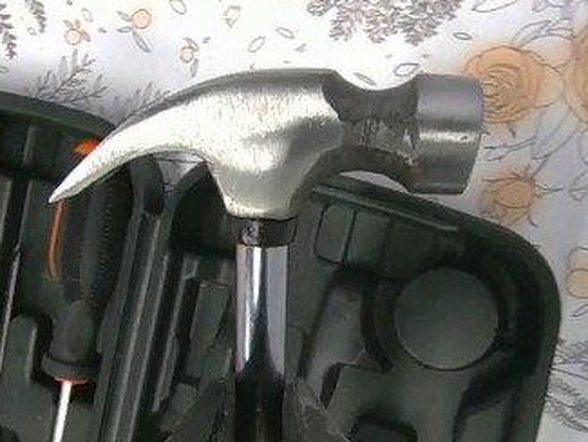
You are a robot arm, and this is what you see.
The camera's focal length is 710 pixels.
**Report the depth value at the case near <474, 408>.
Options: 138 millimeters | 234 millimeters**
234 millimeters

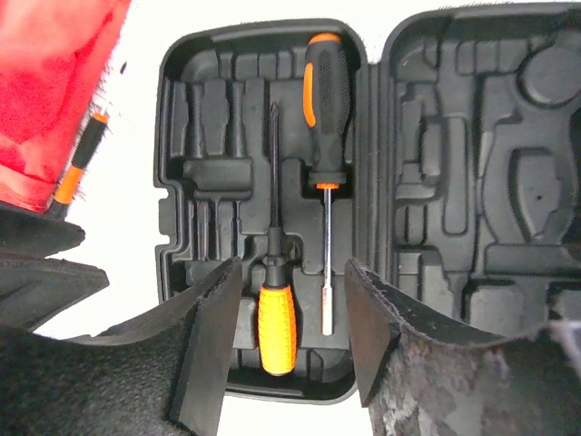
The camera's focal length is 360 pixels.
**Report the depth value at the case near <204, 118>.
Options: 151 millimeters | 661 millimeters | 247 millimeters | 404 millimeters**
247 millimeters

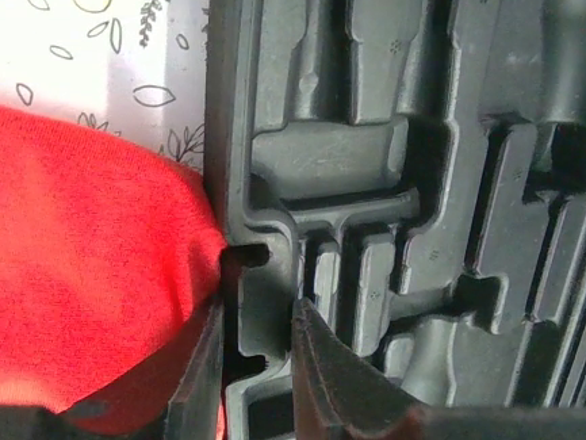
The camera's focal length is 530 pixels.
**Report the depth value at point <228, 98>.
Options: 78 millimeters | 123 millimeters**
123 millimeters

